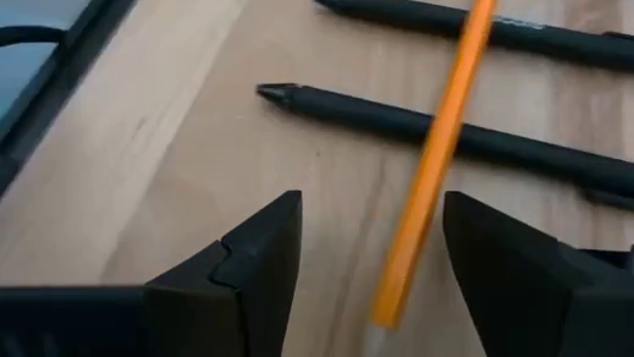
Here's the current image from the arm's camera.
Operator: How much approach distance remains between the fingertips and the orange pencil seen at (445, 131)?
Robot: Around 0.012 m forward.
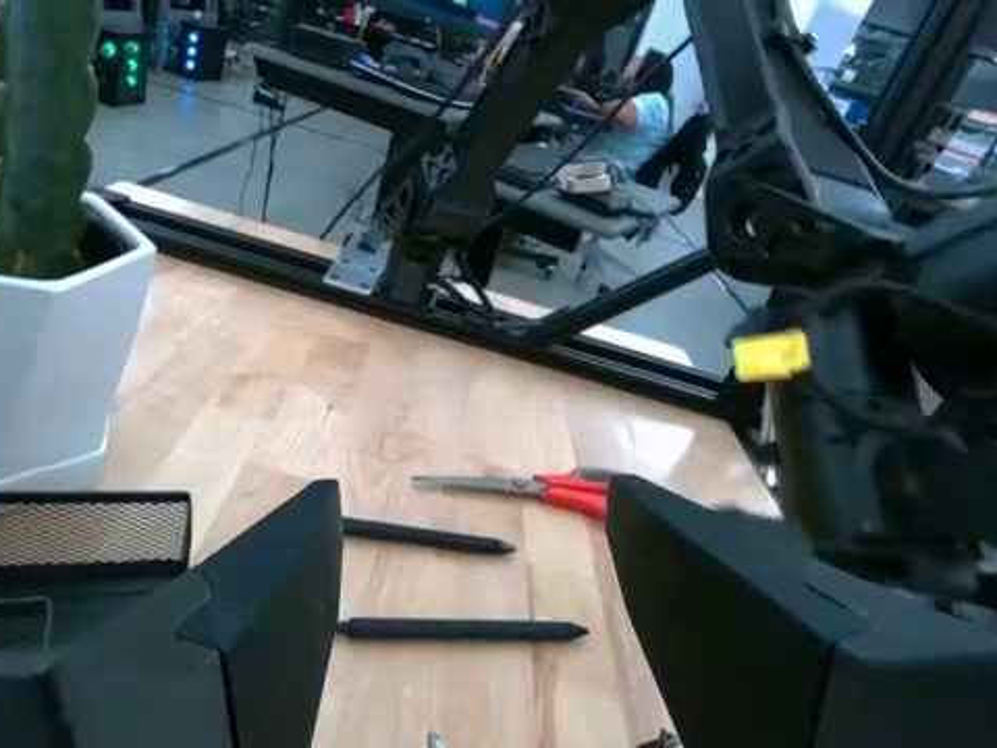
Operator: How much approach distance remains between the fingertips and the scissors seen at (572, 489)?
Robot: Around 0.338 m forward.
